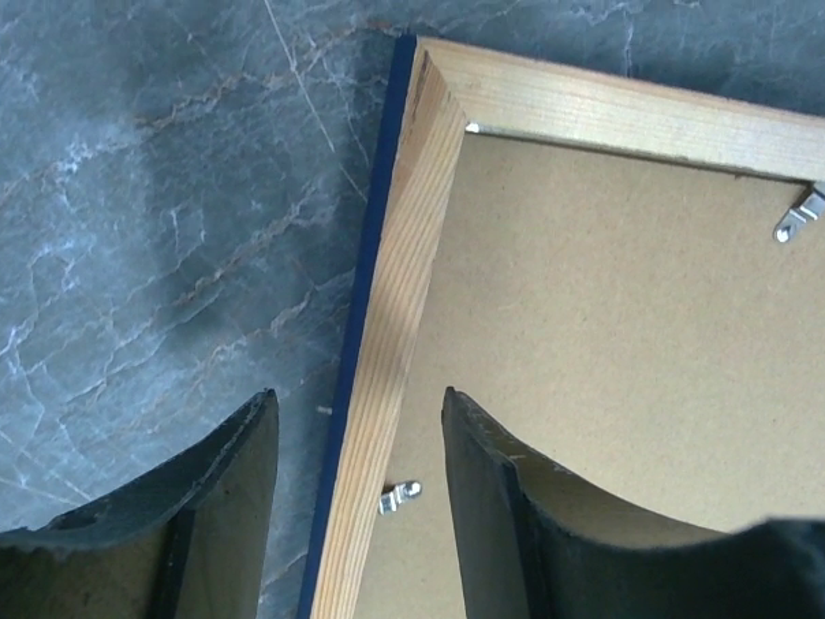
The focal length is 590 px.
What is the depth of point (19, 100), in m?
0.129
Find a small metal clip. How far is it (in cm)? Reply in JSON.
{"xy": [409, 488], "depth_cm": 19.8}
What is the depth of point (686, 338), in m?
0.185
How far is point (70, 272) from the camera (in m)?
0.148
